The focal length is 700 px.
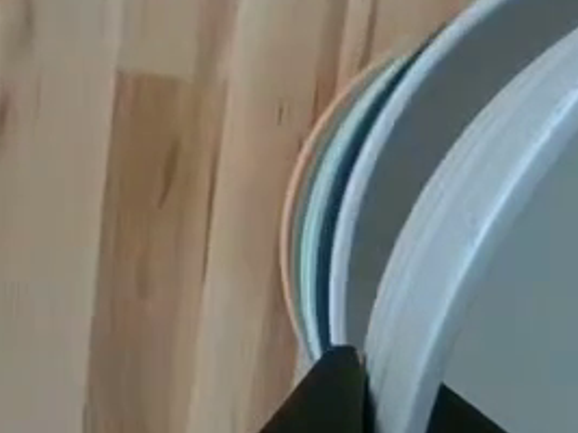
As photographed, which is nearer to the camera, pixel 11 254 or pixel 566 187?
pixel 566 187

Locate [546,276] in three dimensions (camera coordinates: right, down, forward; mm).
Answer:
(44, 10, 118)

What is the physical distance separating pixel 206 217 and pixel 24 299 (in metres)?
0.081

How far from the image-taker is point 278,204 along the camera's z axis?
30.4 cm

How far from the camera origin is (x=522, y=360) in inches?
4.77

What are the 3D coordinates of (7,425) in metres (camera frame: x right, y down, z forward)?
(-0.118, 0.088, 0.291)

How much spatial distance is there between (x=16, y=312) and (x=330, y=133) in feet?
0.490

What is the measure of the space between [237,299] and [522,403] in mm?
192

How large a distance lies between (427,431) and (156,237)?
9.08 inches

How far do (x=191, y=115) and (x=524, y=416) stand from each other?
0.203 metres

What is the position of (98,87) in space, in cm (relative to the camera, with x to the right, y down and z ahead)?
(-7.5, -5.1, 28.4)

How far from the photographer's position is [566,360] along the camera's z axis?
0.124 meters

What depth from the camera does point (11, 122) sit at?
279mm

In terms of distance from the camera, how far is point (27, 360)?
0.290 meters

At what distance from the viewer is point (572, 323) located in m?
0.122

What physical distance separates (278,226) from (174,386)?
0.083m

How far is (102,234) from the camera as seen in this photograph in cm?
29.0

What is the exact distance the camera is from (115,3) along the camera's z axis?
0.282m

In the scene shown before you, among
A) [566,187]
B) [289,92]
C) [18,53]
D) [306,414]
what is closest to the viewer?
[306,414]

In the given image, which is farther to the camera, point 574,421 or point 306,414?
point 574,421

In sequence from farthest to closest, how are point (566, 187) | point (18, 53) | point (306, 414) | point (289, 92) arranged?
point (289, 92) > point (18, 53) > point (566, 187) > point (306, 414)

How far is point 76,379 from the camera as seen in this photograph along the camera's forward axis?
0.966 ft
